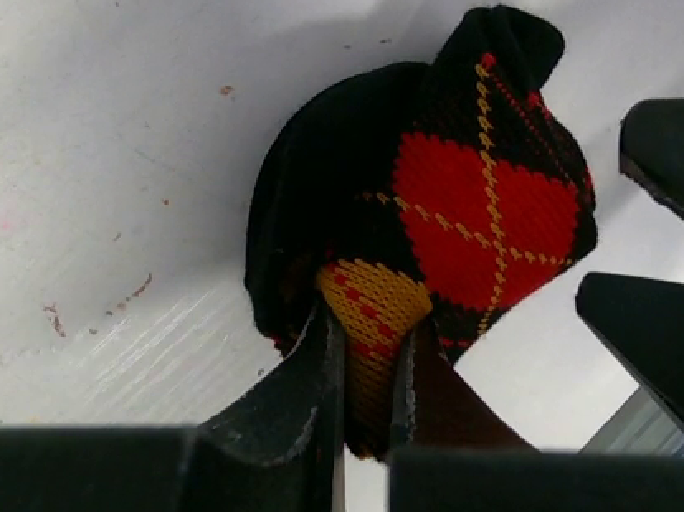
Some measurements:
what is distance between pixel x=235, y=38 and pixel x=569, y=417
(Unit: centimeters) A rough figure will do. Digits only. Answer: 21
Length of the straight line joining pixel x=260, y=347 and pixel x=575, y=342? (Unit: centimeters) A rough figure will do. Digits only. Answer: 13
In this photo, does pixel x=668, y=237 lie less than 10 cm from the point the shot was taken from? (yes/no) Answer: No.
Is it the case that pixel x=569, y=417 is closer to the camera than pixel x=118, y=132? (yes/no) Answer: No.
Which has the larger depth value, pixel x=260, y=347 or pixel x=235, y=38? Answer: pixel x=260, y=347
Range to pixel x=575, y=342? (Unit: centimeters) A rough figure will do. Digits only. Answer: 25
